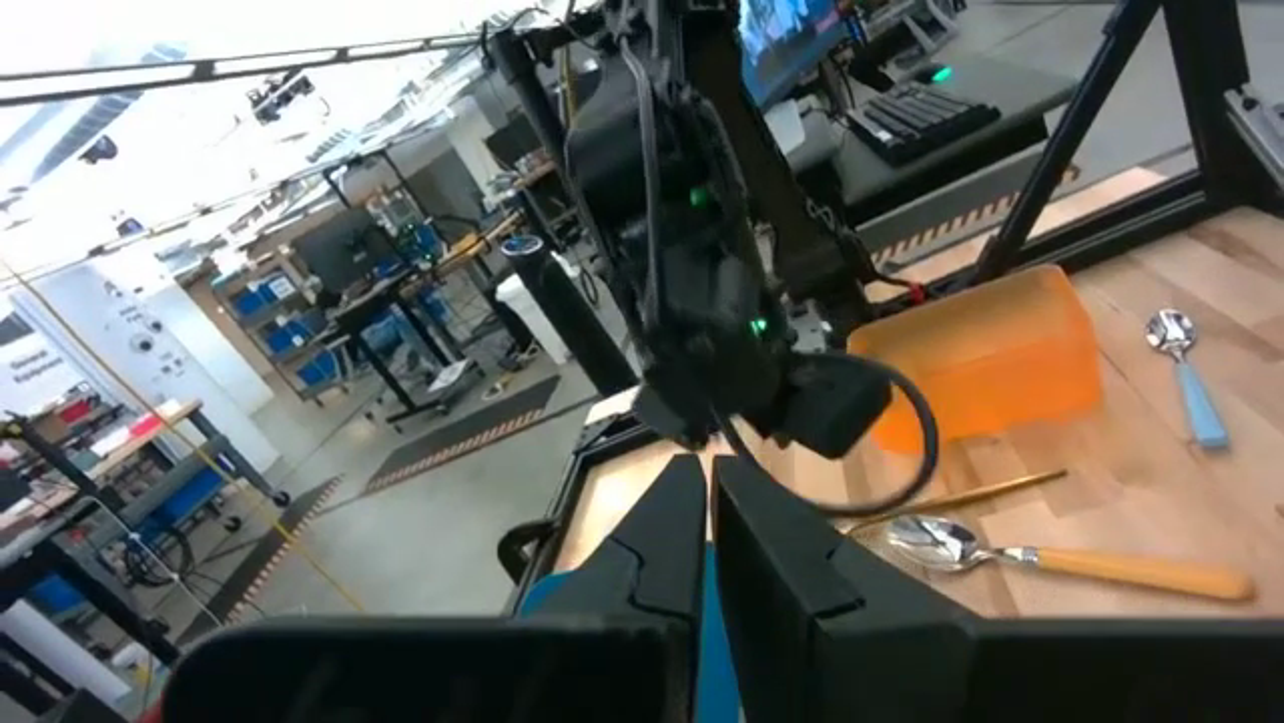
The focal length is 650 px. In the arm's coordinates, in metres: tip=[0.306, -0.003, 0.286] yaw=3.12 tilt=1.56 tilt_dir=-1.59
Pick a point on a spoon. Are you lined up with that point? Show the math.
Spoon: at (933, 541)
Where the gripper would land if lowered straight down: below the picture
Error right in the picture ≈ 0.060 m
Error up in the picture ≈ 0.271 m
Picture right, in the arm's axes = (cos(yaw), sin(yaw)) = (cos(3.12), sin(3.12)) = (-1.000, 0.022)
Picture up, in the arm's axes = (-sin(yaw), cos(yaw)) = (-0.022, -1.000)
Move = error right · picture right + error up · picture up = 0.060 · (-1.000, 0.022) + 0.271 · (-0.022, -1.000) = (-0.066, -0.270) m
Target = tip + move = (0.306, -0.003) + (-0.066, -0.270) = (0.240, -0.273) m
Distance to move = √((-0.066)² + (-0.270)²) = 0.278 m
Lined up (within 0.02 m)? 0.278 ≥ 0.02, so no
